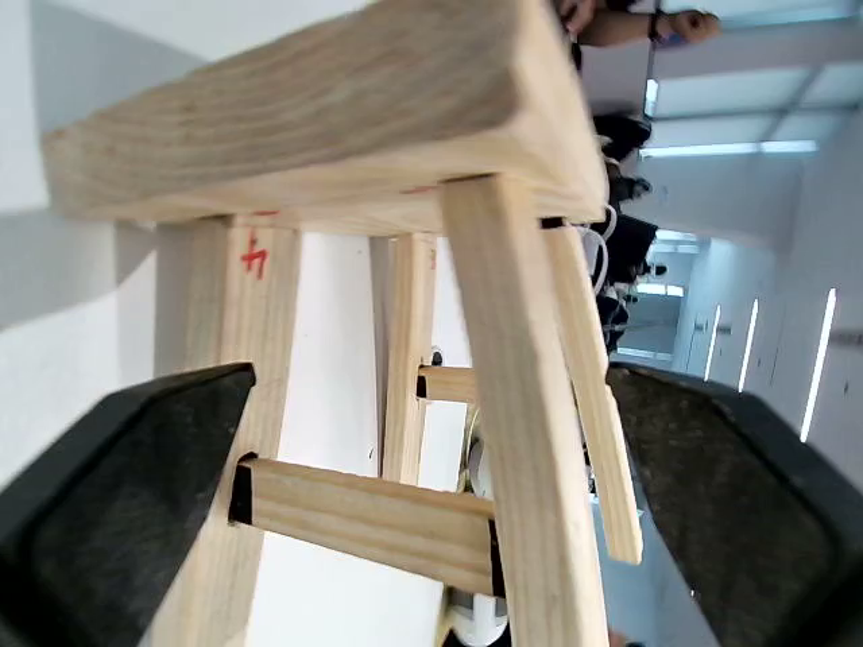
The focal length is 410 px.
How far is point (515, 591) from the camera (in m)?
0.095
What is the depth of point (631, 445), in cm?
8.6
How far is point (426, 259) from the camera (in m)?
0.294
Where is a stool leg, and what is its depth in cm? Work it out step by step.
Location: (544, 512)
Edge pixels: (483, 421), (573, 406)
Size in the image = sqrt((573 - 483)^2 + (421 - 406)^2) = 91 px
True size: about 2.0 cm
Depth = focal length * true size / size in the image = 410 * 2.0 / 91 = 9.0 cm
